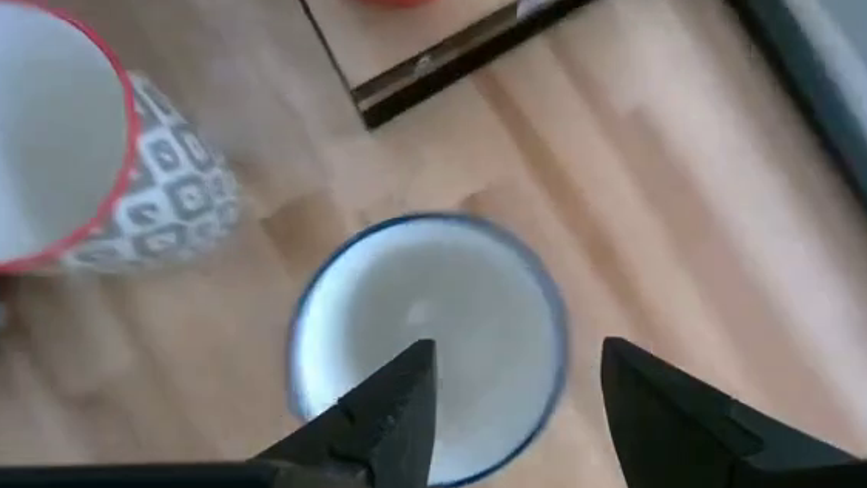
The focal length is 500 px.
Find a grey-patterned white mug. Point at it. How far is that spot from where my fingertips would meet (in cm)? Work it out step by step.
Where the fingertips would meet: at (524, 360), depth ≈ 10.9 cm
Grey-patterned white mug: at (105, 189), depth ≈ 15.3 cm
Forward = object depth - fingertip depth = 15.3 - 10.9 = 4.4 cm
Right of the fingertips ≈ -12.5 cm
Down from the fingertips ≈ -4.5 cm
Total distance = √(forward² + right² + down²) = √(4.4² + (-12.5)² + (-4.5)²) = 14.0 cm
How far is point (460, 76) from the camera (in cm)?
26.5
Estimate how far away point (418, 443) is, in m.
0.082
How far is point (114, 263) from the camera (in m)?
0.178
